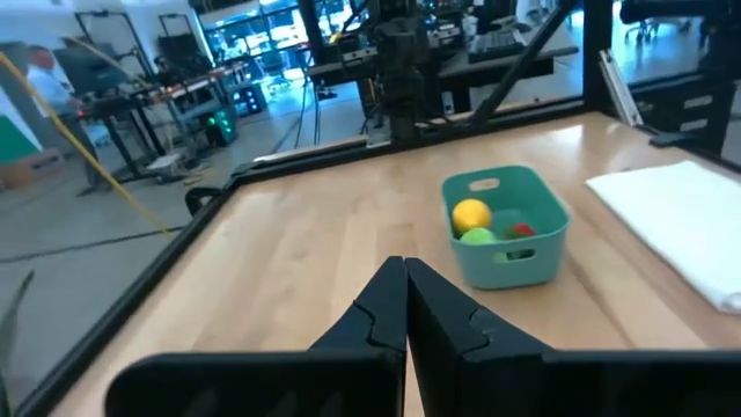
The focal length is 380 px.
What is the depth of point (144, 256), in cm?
260.3
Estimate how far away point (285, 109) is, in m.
4.95
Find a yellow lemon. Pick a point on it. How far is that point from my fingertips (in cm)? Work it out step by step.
Where the fingertips would meet: pixel (408, 277), depth ≈ 11.0 cm
Yellow lemon: pixel (471, 213), depth ≈ 39.5 cm
Forward = object depth - fingertip depth = 39.5 - 11.0 = 28.5 cm
Right of the fingertips ≈ 9.4 cm
Down from the fingertips ≈ -1.7 cm
Straight-line distance = √(forward² + right² + down²) = √(28.5² + 9.4² + (-1.7)²) = 30.1 cm
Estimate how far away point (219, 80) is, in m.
4.63
